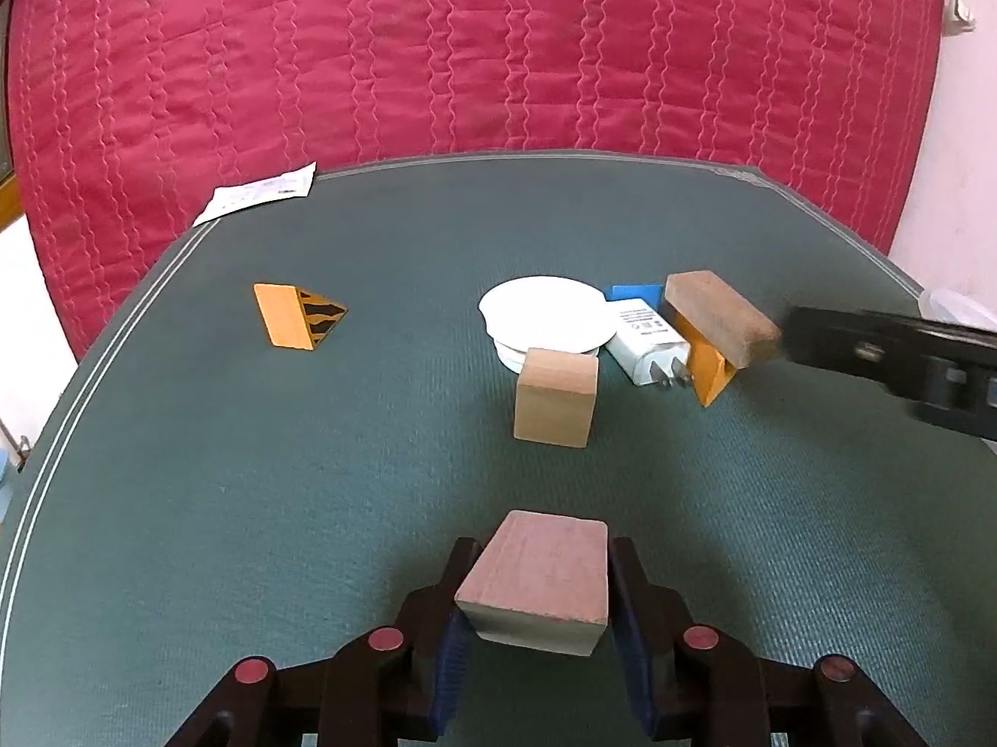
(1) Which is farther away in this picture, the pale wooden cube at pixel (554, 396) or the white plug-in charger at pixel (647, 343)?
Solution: the white plug-in charger
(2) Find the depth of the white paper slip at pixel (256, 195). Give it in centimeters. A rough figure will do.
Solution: about 40 cm
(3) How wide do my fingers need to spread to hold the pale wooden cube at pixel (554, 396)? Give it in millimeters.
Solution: about 30 mm
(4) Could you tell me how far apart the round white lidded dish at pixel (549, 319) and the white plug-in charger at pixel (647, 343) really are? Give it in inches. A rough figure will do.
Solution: about 2 in
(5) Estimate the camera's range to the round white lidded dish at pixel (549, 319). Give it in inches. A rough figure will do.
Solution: about 8 in
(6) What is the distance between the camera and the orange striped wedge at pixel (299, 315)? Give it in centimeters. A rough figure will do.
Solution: about 20 cm
